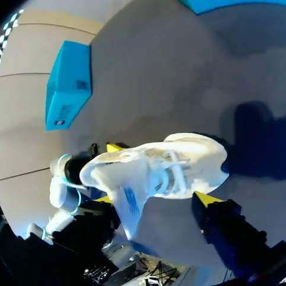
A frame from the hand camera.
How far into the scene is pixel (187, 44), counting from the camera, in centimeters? Around 18 cm.
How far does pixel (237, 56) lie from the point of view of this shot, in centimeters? Maybe 12 cm.
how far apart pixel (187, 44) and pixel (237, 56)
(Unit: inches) roughly 4 in
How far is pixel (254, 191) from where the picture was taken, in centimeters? Roughly 13 cm.
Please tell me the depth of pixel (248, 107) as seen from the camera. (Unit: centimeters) It's about 13 cm away.
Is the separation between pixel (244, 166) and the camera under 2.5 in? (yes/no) no
